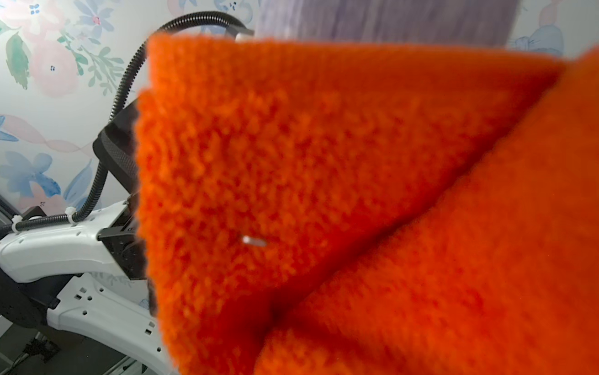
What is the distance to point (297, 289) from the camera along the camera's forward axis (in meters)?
0.063

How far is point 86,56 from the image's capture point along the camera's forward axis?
1.764 ft

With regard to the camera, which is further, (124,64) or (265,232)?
(124,64)

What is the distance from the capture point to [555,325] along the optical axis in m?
0.051

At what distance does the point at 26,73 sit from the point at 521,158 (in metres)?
0.744

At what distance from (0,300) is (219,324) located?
46.2 centimetres

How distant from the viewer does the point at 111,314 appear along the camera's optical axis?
0.384 meters

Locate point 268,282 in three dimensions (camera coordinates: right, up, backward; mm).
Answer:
(-6, -18, -61)

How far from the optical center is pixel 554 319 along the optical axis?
5.1cm

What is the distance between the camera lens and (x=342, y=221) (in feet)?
0.191

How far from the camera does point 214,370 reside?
0.207 feet

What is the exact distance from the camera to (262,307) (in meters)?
0.063

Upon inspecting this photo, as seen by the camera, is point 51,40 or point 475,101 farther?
point 51,40

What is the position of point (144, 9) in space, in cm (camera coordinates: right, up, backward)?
(-29.5, 31.3, -54.5)

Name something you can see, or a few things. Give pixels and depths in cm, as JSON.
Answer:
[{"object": "fluffy orange cloth", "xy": [419, 237], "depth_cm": 5.9}]

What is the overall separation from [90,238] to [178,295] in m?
0.298

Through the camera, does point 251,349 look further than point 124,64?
No

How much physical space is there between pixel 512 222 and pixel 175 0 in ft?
2.190
